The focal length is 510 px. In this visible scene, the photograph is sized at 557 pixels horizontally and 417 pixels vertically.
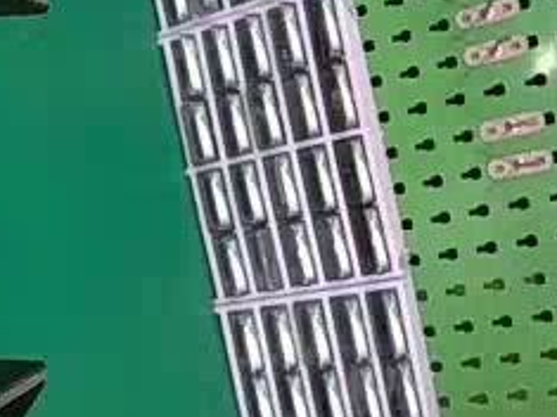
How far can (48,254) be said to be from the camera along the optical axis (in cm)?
40.0

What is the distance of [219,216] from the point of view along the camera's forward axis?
0.610 metres

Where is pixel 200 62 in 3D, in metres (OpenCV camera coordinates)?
(-0.091, -0.171, 0.596)

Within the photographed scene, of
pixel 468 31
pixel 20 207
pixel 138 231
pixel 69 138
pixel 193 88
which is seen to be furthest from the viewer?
pixel 468 31

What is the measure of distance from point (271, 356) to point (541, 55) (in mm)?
500

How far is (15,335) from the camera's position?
36.0 cm

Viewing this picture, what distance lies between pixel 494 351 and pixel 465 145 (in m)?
0.278

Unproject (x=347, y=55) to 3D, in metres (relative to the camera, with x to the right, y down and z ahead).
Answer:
(0.075, -0.166, 0.547)

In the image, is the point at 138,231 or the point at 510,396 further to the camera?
the point at 510,396

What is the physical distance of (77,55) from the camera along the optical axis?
47.2 cm

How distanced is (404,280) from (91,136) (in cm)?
35.6

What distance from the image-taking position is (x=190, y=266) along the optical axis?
0.591 meters

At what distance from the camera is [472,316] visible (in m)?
0.686

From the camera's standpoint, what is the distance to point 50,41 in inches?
17.40

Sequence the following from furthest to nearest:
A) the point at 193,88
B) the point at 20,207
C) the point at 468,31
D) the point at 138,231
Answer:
the point at 468,31 > the point at 193,88 > the point at 138,231 > the point at 20,207

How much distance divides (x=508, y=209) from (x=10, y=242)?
1.870 feet

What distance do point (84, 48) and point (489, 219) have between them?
1.720 feet

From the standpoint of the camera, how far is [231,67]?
584mm

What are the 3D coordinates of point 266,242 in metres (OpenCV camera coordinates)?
(-0.013, 0.039, 0.597)

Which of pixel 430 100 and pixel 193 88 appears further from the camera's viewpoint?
pixel 430 100

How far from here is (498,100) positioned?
649 millimetres

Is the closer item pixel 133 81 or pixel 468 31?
pixel 133 81

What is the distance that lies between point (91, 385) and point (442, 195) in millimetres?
480
